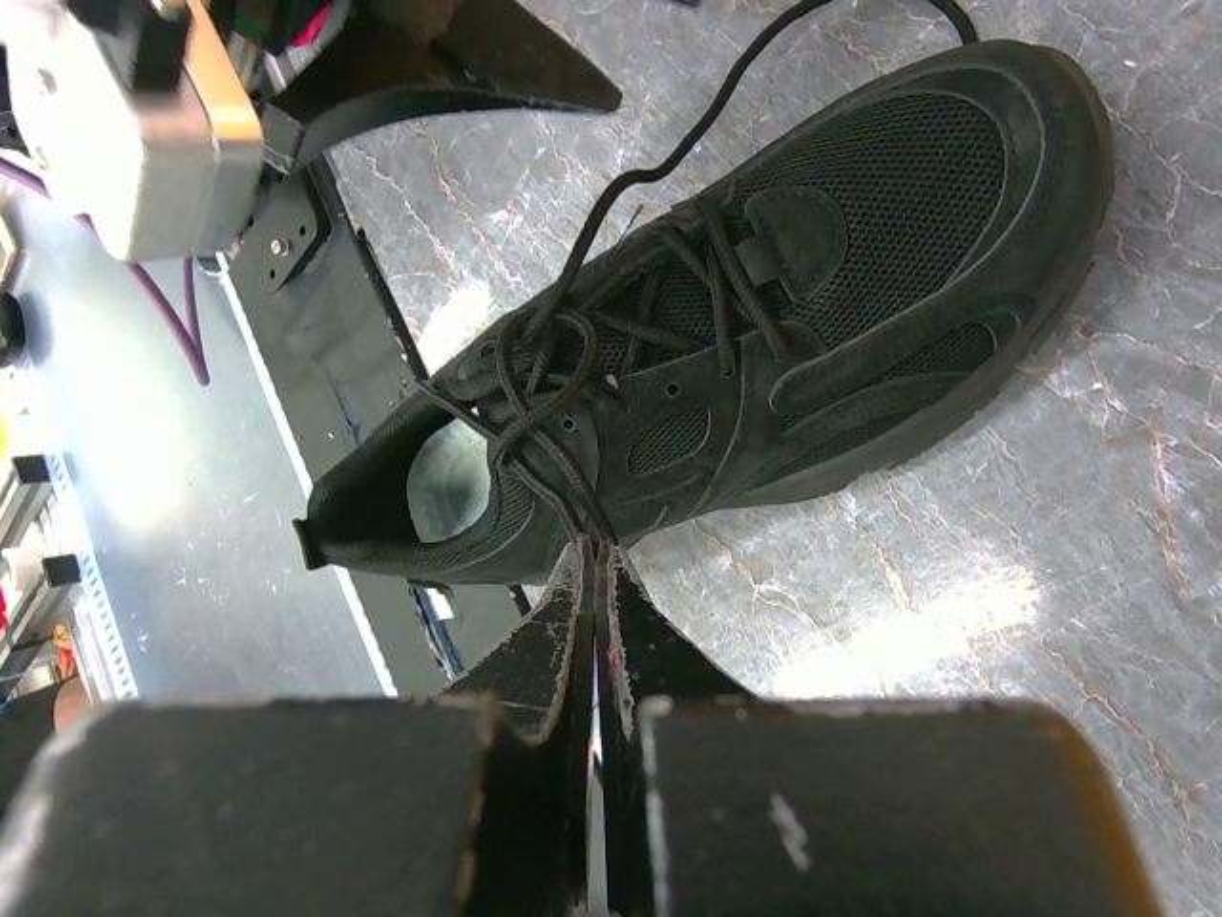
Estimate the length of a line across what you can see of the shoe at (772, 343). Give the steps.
True size: about 24.7 cm
Opposite edges: (407, 576), (1108, 131)
Apparent size = sqrt((1108 - 407)^2 + (576 - 131)^2) = 830 px
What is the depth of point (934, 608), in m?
0.252
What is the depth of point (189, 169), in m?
0.131
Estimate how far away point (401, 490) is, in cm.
31.2
